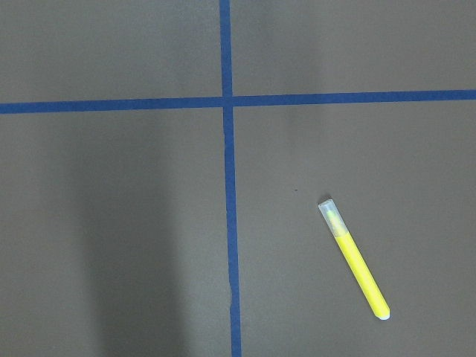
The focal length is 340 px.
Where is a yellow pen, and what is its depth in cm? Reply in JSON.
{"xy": [352, 256], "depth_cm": 34.2}
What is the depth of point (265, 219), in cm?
34.5
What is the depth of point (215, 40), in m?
0.332
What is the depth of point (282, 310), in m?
0.350
